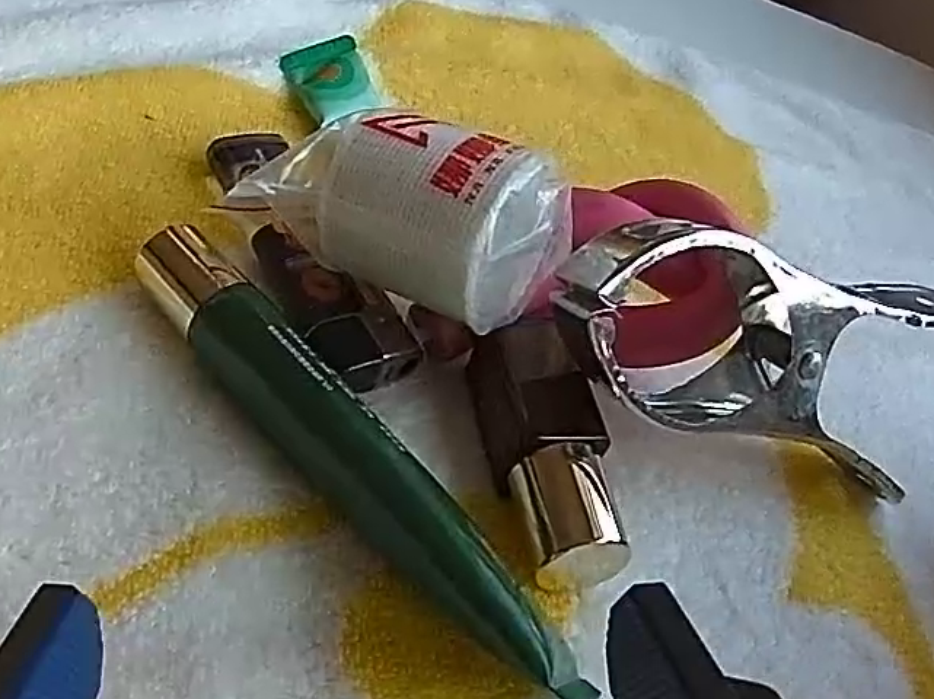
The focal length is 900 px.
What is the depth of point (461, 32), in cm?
32.2
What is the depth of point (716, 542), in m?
0.183
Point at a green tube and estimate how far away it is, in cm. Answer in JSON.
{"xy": [370, 459], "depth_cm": 15.4}
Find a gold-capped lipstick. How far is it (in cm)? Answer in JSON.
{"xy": [552, 459], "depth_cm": 16.8}
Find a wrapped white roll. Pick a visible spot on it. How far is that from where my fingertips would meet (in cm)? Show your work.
Where the fingertips would meet: pixel (351, 594), depth ≈ 13.1 cm
Wrapped white roll: pixel (429, 226), depth ≈ 16.2 cm
Forward = object depth − fingertip depth = 16.2 − 13.1 = 3.1 cm
Right of the fingertips ≈ 1.4 cm
Down from the fingertips ≈ -5.9 cm
Distance = √(forward² + right² + down²) = √(3.1² + 1.4² + (-5.9)²) = 6.8 cm
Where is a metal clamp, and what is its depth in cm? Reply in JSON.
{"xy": [764, 342], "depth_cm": 17.7}
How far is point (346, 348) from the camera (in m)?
0.186
